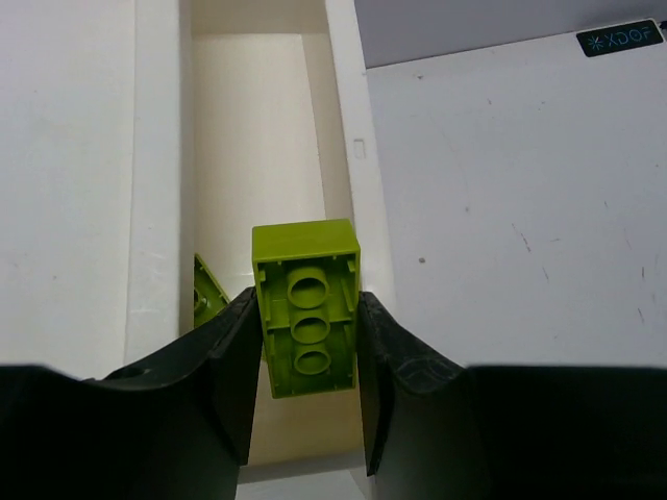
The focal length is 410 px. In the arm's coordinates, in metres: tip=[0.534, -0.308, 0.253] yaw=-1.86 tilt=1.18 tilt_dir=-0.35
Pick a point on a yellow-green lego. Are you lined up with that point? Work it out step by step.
Yellow-green lego: at (304, 260)
Going straight down, the gripper lands at: (310, 299)
Error right in the picture ≈ -0.003 m
Error up in the picture ≈ 0.007 m
Picture right, in the arm's axes = (cos(yaw), sin(yaw)) = (cos(-1.86), sin(-1.86)) = (-0.285, -0.958)
Picture up, in the arm's axes = (-sin(yaw), cos(yaw)) = (0.958, -0.285)
Move = error right × picture right + error up × picture up = -0.003 × (-0.285, -0.958) + 0.007 × (0.958, -0.285) = (0.008, 0.001) m
Target = tip + move = (0.534, -0.308) + (0.008, 0.001) = (0.542, -0.307) m
Length of the move = √(0.008² + 0.001²) = 0.008 m
Lined up (within 0.02 m)? 0.008 < 0.02, so yes
